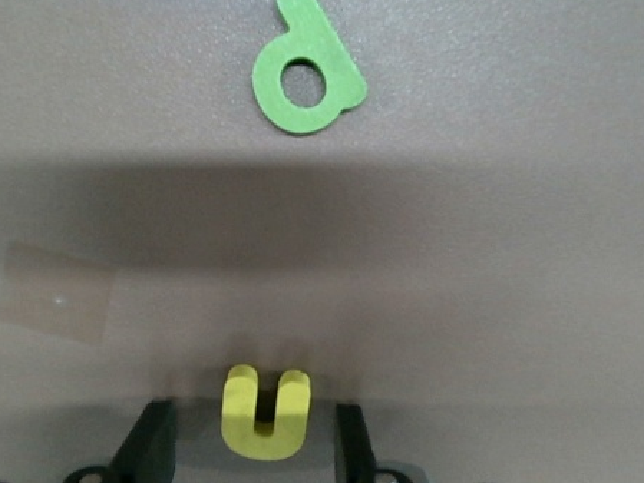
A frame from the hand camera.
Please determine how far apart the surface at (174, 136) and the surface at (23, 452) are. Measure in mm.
about 101 mm
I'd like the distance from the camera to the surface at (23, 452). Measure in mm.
about 156 mm
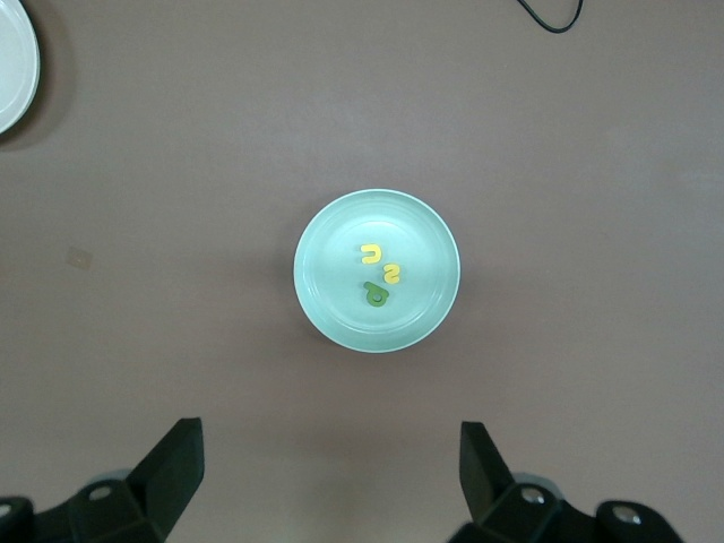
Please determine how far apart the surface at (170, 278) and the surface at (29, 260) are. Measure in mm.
about 172 mm
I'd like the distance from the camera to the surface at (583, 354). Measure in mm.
about 571 mm
